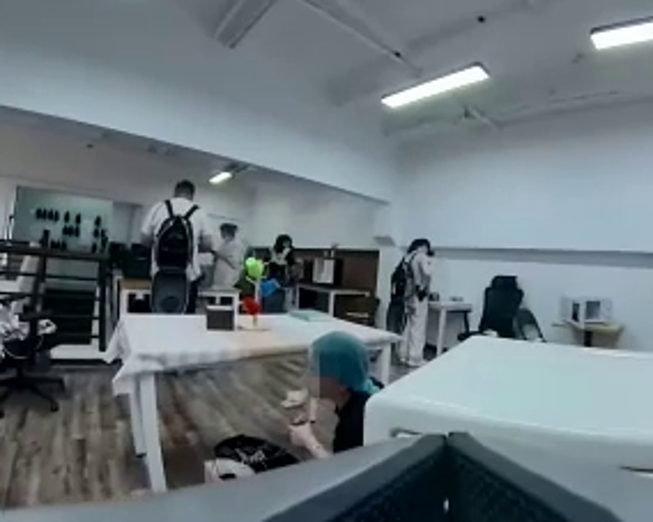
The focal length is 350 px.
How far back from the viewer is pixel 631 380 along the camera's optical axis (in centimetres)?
19.7

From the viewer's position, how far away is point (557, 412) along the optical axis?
0.529ft

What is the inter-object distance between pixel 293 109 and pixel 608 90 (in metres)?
3.642

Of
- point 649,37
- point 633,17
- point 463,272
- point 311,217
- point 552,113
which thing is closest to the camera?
point 649,37

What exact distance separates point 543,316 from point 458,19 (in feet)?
10.696

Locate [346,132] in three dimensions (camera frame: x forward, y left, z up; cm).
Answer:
(460.5, -20.5, 173.2)

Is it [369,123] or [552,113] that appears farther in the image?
[369,123]

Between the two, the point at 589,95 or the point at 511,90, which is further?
the point at 511,90

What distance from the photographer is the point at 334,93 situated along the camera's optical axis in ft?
14.555

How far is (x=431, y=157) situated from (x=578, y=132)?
2.115m

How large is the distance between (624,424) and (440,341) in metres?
4.143

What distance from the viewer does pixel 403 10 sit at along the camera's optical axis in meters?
2.753

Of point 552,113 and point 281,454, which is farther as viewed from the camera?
point 552,113

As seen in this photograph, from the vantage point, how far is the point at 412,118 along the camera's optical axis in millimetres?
4519

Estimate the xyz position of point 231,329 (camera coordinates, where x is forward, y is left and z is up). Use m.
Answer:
(1.715, 0.462, -0.324)

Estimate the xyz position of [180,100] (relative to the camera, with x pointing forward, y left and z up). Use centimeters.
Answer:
(354.0, 158.2, 162.2)

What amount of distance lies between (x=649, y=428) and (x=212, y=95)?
4292 mm

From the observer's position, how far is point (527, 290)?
3514 mm

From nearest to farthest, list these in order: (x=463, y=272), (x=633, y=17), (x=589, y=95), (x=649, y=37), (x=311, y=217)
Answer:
1. (x=649, y=37)
2. (x=633, y=17)
3. (x=589, y=95)
4. (x=463, y=272)
5. (x=311, y=217)

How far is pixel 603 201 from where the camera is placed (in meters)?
2.747

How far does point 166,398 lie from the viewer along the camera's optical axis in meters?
2.652

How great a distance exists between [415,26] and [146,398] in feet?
11.539

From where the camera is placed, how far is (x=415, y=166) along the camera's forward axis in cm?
493.4
